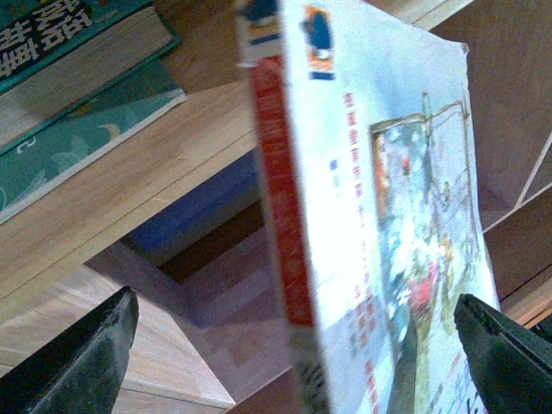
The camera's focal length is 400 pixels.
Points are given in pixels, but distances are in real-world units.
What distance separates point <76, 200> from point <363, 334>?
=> Best guess: 0.227 m.
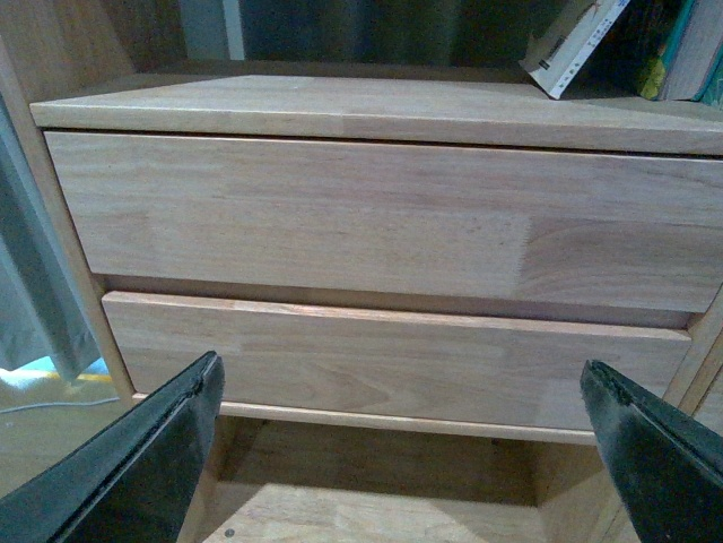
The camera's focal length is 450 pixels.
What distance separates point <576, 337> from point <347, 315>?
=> Best guess: 0.208 m.
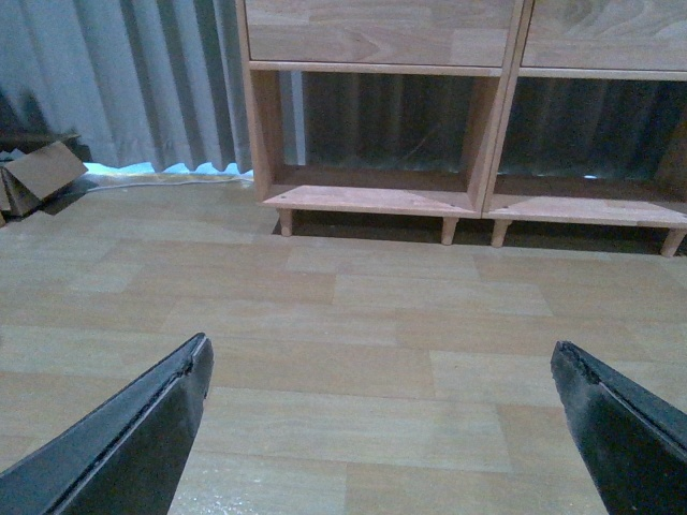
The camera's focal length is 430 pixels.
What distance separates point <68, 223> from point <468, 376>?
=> Best guess: 1.219 m.
